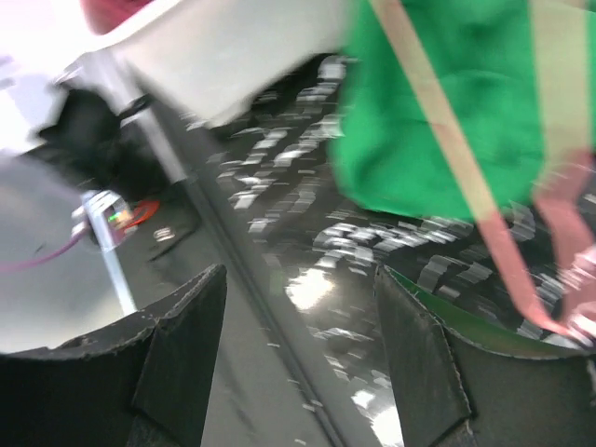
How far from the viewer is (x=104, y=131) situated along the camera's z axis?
1.104ft

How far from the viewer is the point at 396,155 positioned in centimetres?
33.1

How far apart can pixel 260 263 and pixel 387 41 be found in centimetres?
24.0

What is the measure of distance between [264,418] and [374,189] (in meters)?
0.23

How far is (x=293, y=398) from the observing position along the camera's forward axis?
0.32 metres

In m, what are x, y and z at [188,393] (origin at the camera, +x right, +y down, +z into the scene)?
(-0.032, 0.046, 0.101)

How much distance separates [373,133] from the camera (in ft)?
1.04

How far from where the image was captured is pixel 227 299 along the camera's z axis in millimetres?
368

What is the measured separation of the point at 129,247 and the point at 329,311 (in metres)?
0.25

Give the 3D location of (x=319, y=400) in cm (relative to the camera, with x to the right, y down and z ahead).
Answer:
(1.6, 14.9, 31.3)

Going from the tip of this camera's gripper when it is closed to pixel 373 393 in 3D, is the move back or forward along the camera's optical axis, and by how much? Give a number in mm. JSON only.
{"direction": "forward", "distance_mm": 152}

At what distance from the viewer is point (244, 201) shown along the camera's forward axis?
0.40 meters

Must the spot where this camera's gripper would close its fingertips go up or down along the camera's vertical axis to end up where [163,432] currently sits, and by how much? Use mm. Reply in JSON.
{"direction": "down", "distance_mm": 28}

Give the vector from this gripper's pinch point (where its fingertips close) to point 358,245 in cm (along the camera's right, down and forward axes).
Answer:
(5.6, -0.2, 19.6)

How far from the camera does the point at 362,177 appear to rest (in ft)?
1.09

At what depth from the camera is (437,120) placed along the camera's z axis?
32.3 centimetres

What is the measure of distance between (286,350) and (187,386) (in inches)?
9.68

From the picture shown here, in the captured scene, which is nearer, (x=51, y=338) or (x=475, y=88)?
(x=475, y=88)

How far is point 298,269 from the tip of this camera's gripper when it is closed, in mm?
209

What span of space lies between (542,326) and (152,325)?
29.9 cm

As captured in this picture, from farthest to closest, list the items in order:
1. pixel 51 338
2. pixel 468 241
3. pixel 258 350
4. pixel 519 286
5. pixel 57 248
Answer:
pixel 57 248 → pixel 51 338 → pixel 258 350 → pixel 468 241 → pixel 519 286

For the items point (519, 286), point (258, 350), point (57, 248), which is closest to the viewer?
point (519, 286)

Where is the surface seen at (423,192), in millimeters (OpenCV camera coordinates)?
(107, -31, 322)

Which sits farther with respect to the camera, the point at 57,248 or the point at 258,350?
the point at 57,248

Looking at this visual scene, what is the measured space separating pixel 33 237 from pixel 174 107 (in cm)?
25.9

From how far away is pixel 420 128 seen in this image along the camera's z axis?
32.8 centimetres

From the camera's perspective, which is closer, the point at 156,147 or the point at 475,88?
the point at 475,88
